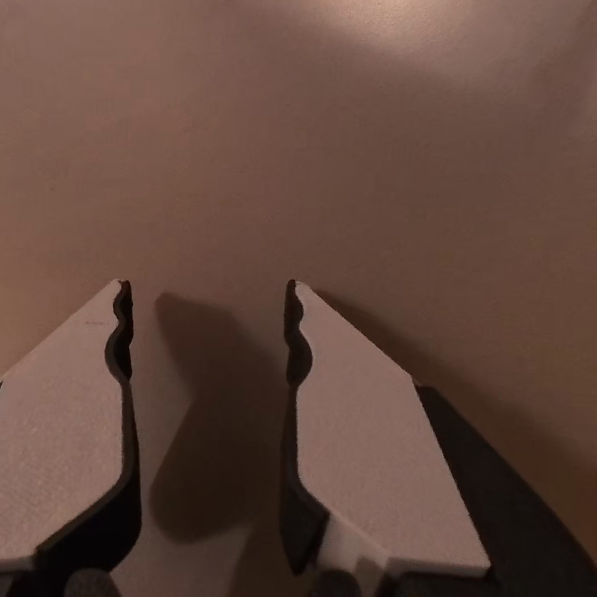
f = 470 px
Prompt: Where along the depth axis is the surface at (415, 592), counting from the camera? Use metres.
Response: I'd say 0.061 metres.

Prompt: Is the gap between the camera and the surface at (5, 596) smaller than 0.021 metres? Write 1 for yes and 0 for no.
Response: 0

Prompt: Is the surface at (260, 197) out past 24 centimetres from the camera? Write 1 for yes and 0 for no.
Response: 0

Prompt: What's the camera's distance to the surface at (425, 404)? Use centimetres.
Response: Roughly 9.3 centimetres.

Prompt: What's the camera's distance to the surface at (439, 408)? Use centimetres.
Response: 9.3 centimetres or so.

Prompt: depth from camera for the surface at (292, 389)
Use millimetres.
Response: About 115 millimetres.

